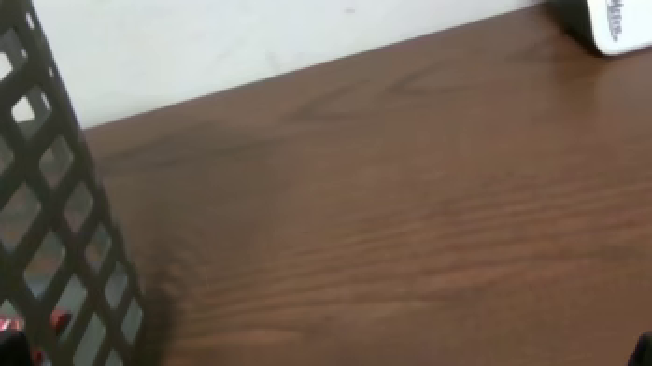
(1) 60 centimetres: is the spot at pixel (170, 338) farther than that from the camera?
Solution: Nope
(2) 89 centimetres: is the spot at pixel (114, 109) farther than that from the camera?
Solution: Nope
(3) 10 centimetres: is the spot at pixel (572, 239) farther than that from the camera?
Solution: Yep
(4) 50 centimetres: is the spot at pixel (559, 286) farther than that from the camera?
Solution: Nope
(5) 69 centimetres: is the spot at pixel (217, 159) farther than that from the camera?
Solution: Nope
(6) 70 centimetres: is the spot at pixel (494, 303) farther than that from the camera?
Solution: Nope
